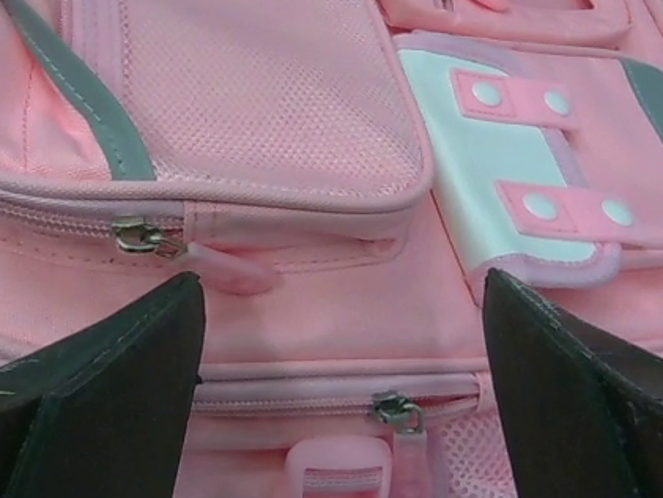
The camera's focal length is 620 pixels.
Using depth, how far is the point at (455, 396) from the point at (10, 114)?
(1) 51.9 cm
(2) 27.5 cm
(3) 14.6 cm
3
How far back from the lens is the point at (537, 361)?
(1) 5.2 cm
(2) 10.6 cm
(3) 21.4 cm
2
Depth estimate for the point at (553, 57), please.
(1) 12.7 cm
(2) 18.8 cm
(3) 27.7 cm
3
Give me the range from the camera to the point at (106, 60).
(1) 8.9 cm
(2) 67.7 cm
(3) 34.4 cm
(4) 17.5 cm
4
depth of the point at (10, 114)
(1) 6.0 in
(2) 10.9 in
1
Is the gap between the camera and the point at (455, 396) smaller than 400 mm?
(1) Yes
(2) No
1
